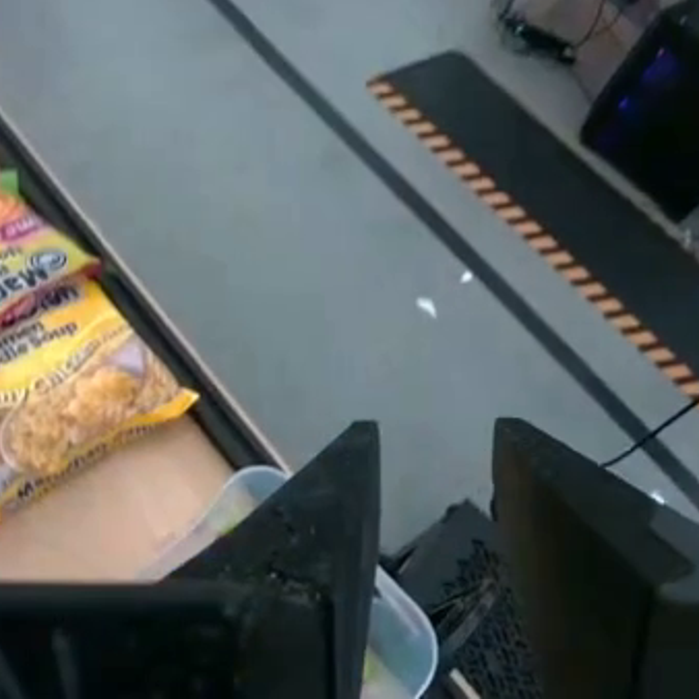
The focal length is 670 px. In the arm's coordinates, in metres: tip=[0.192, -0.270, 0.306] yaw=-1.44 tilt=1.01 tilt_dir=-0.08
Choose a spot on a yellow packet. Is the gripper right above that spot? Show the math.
Yellow packet: pixel (61, 387)
Where the gripper would land: (200, 696)
Error right in the picture ≈ -0.104 m
Error up in the picture ≈ 0.146 m
Picture right, in the arm's axes = (cos(yaw), sin(yaw)) = (cos(-1.44), sin(-1.44)) = (0.130, -0.991)
Picture up, in the arm's axes = (-sin(yaw), cos(yaw)) = (0.991, 0.130)
Move = error right * picture right + error up * picture up = -0.104 * (0.130, -0.991) + 0.146 * (0.991, 0.130) = (0.131, 0.122) m
Target = tip + move = (0.192, -0.270) + (0.131, 0.122) = (0.323, -0.148) m
Distance to move = sqrt(0.131^2 + 0.122^2) = 0.179 m
Lined up (within 0.02 m)? 0.179 >= 0.02, so no
